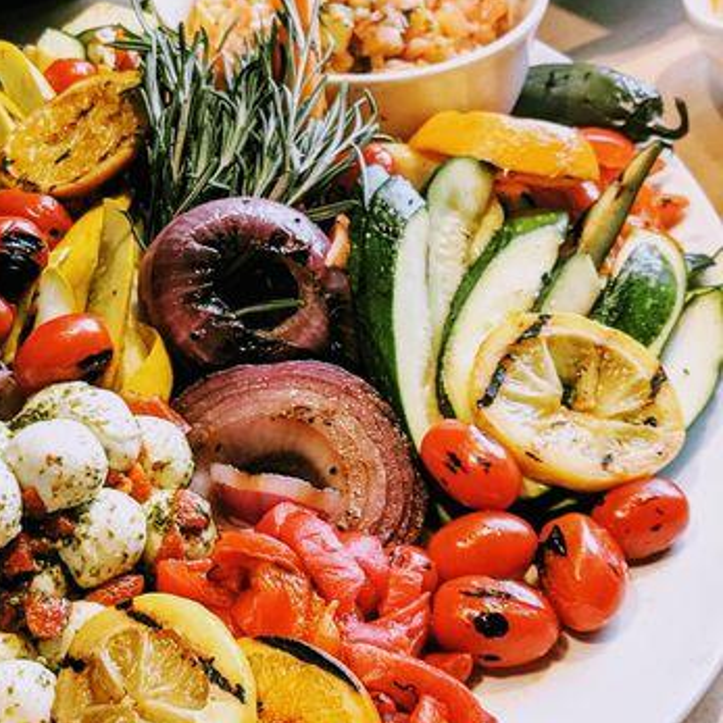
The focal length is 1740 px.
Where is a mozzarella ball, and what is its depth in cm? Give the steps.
Position in the image: (92, 415)
Endpoints: (34, 394), (140, 440)
Apparent size = √((140 − 34)² + (440 − 394)²) = 116 px
Physical size ≈ 3.6 cm
Depth = focal length × physical size / apparent size = 1740 × 3.6 / 116 = 54.0 cm
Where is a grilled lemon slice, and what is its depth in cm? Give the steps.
Position in the image: (576, 401)
Endpoints: (478, 355), (678, 449)
Apparent size = √((678 − 478)² + (449 − 355)²) = 221 px
Physical size ≈ 7.1 cm
Depth = focal length × physical size / apparent size = 1740 × 7.1 / 221 = 55.9 cm
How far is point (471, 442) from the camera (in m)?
0.546
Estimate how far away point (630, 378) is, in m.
0.564
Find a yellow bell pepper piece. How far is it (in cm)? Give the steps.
Position in the image: (509, 142)
Endpoints: (421, 128), (596, 161)
Apparent size = √((596 − 421)² + (161 − 128)²) = 178 px
Physical size ≈ 6.6 cm
Depth = focal length × physical size / apparent size = 1740 × 6.6 / 178 = 64.5 cm
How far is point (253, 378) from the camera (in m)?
0.583
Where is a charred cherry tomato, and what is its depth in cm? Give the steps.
Position in the image: (494, 621)
Endpoints: (434, 607), (557, 636)
Apparent size = √((557 − 434)² + (636 − 607)²) = 126 px
Physical size ≈ 3.8 cm
Depth = focal length × physical size / apparent size = 1740 × 3.8 / 126 = 52.5 cm
